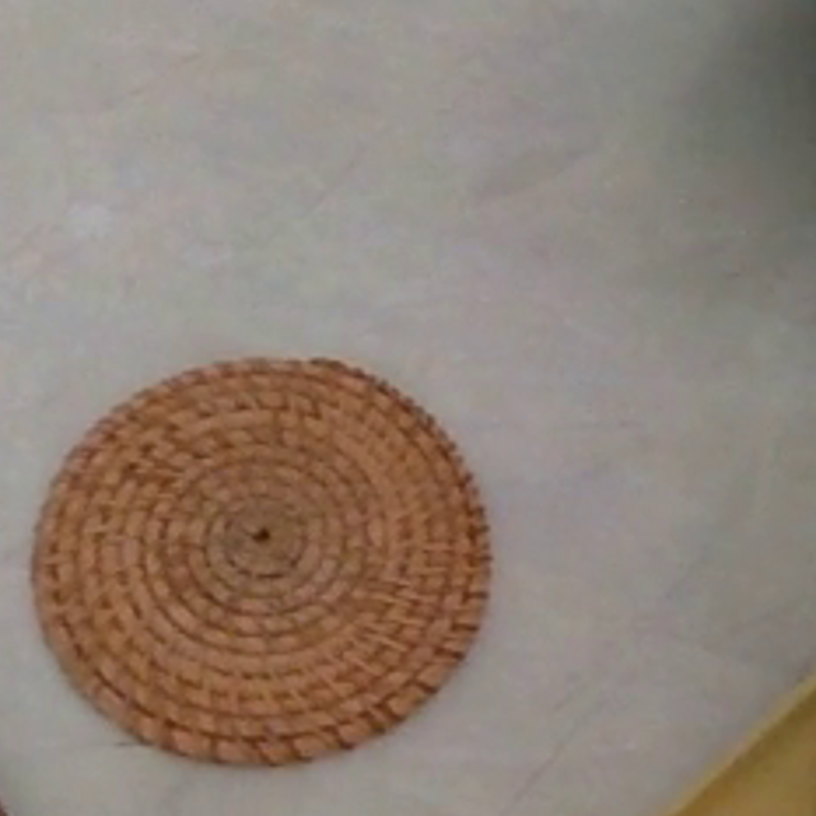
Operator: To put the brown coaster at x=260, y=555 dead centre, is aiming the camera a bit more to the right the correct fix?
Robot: no
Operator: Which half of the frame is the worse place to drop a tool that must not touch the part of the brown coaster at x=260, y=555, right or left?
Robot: left
